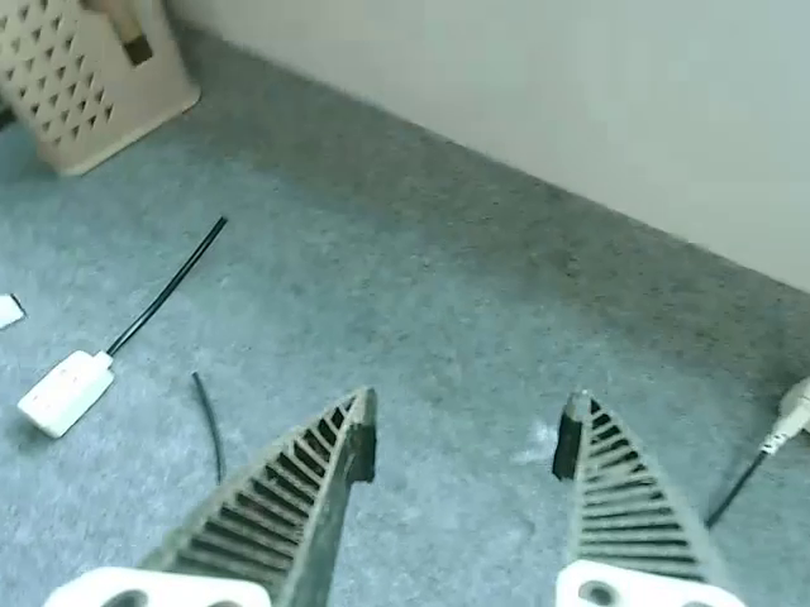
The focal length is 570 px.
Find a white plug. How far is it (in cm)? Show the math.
Position in the image: (77, 382)
Opposite edges: (52, 370), (89, 407)
Apparent span = sqrt((89 - 52)^2 + (407 - 370)^2) = 52 px
Actual span ≈ 3.5 cm
Distance from the camera = focal length * actual span / apparent span = 570 * 3.5 / 52 = 38.4 cm
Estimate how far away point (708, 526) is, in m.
0.32
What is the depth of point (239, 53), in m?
0.58
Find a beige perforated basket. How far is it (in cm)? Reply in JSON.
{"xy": [94, 76], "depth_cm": 46.0}
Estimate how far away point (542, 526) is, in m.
0.33
